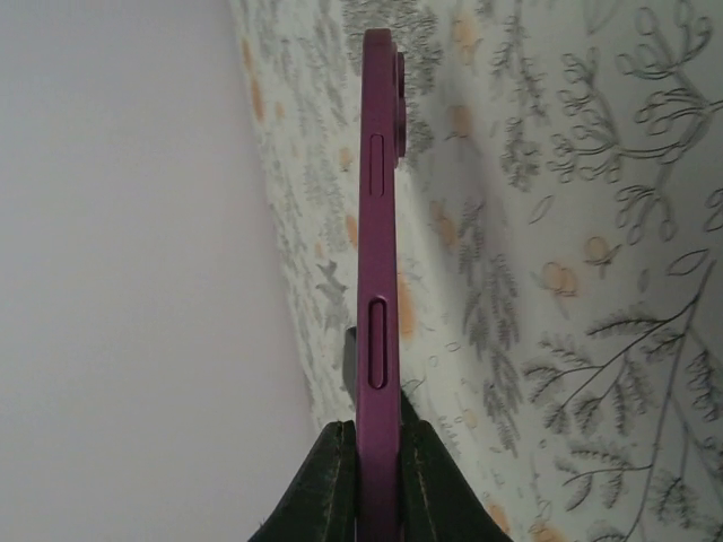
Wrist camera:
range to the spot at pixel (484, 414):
8.4 in
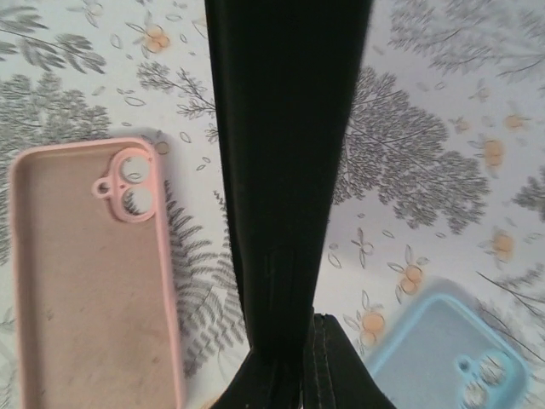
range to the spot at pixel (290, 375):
2.9 in
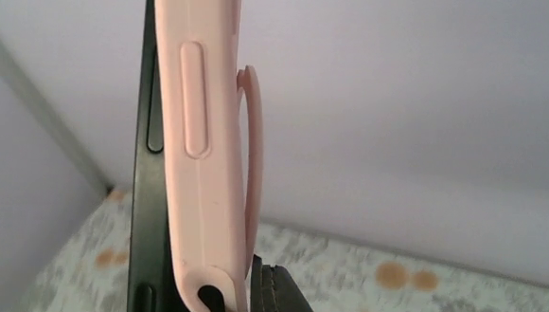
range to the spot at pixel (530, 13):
11.7 in
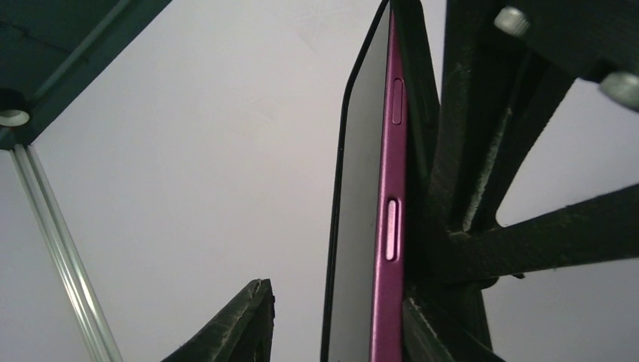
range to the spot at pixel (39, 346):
22.0 in
